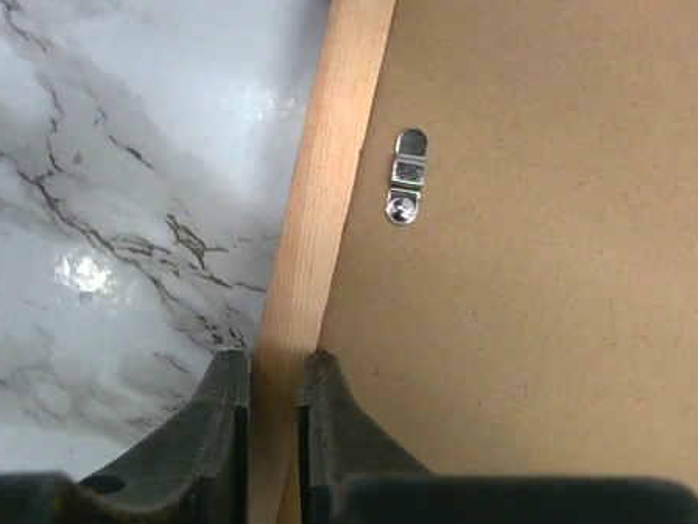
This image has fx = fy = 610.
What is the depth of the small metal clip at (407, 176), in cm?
14.5
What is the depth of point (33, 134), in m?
0.16
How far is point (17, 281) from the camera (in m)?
0.16
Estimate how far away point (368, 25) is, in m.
0.14
